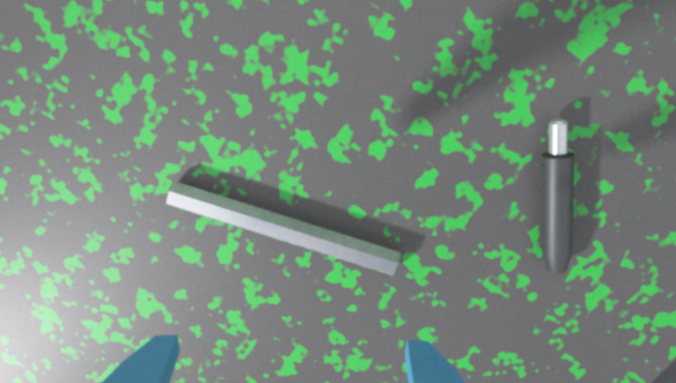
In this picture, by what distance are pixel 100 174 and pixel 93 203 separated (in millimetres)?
12

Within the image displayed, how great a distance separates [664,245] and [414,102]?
9.8 centimetres

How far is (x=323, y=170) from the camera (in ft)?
0.627

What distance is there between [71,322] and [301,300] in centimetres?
9.0

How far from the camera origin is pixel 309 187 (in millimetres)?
194

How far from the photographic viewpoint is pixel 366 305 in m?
0.206

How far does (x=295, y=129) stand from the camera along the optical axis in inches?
7.38

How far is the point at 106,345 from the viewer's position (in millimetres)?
221

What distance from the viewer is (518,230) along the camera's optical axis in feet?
0.630

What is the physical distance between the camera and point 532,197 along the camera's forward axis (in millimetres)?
188

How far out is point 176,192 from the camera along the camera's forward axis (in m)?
0.190

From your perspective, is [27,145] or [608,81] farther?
[27,145]

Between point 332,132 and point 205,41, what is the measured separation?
0.161ft

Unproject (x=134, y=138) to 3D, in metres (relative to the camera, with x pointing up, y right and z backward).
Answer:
(0.018, -0.069, -0.193)

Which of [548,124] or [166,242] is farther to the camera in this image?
[166,242]

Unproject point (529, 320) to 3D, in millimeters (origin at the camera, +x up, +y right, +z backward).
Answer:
(-46, 69, -203)
